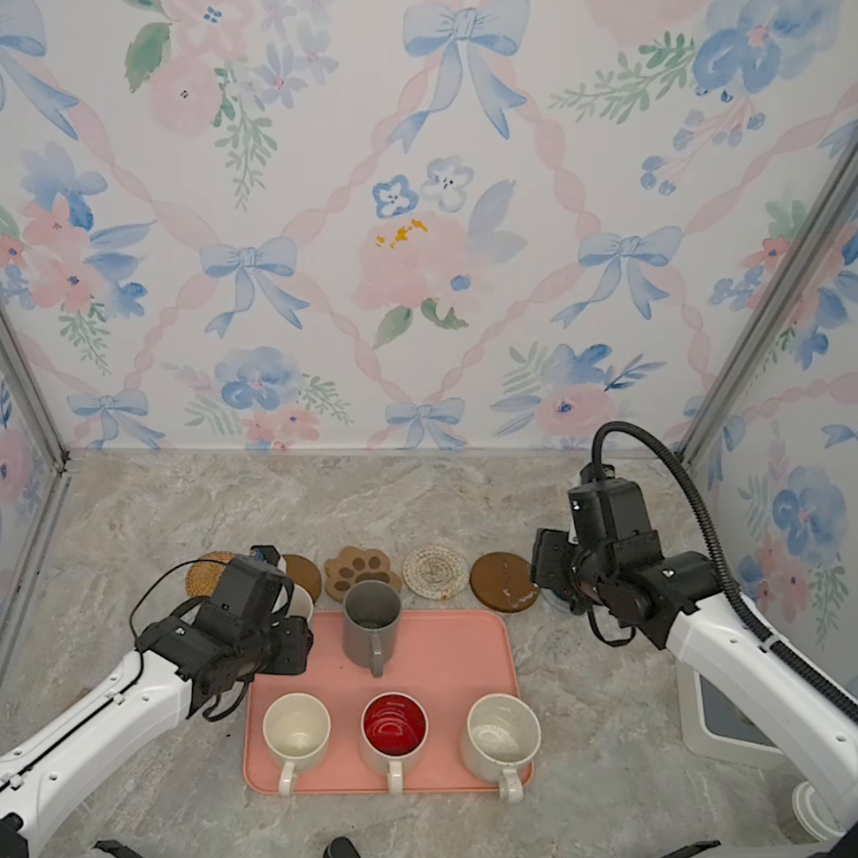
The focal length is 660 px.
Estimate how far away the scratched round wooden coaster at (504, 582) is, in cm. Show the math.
Edge pixels: (479, 557), (529, 607)
Actual size ≈ 11.3 cm
Apparent size = √((529 - 479)² + (607 - 557)²) = 71 px
Depth = focal length × actual size / apparent size = 660 × 11.3 / 71 = 105.0 cm
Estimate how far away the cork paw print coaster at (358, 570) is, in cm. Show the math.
Edge pixels: (325, 579), (391, 562)
Actual size ≈ 11.0 cm
Apparent size = √((391 - 325)² + (579 - 562)²) = 68 px
Depth = focal length × actual size / apparent size = 660 × 11.0 / 68 = 106.8 cm
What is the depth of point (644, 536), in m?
0.622
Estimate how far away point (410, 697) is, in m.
0.841
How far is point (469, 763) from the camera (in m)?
0.842
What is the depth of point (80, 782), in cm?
47.5
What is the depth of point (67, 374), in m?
1.134
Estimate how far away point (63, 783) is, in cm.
45.8
